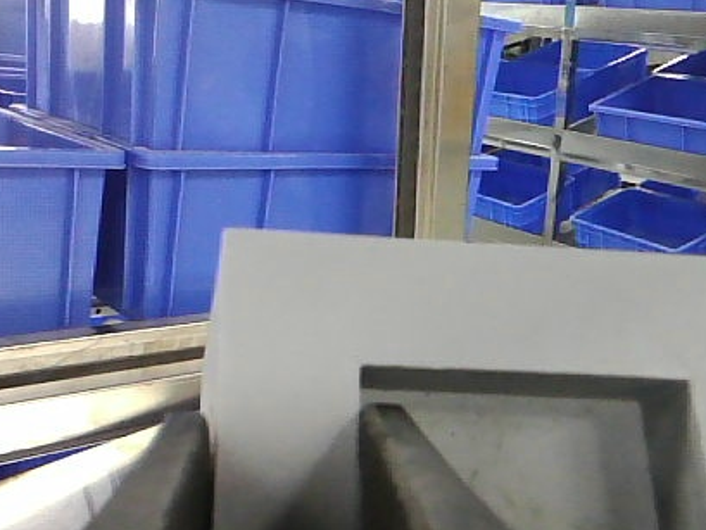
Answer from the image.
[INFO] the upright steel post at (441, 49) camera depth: 31.4 inches
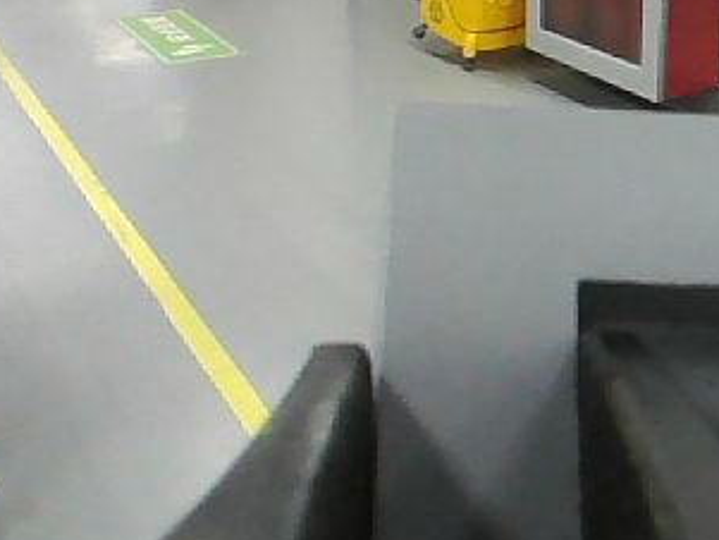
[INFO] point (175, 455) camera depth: 78.5 inches
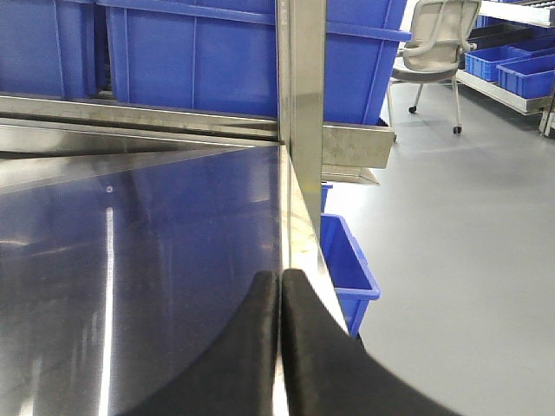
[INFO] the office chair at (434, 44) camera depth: 101.0 inches
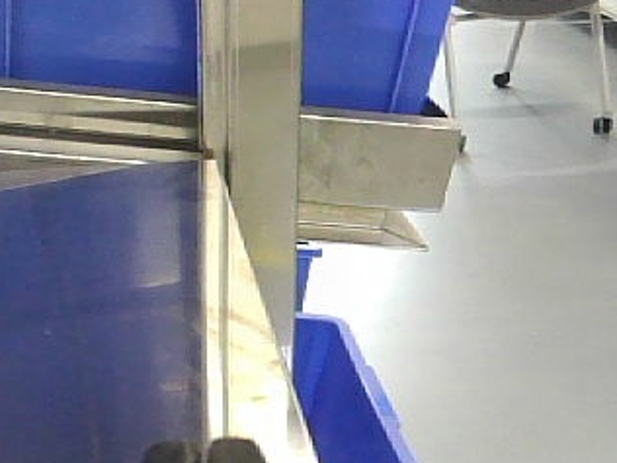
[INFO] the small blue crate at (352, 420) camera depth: 47.4 inches
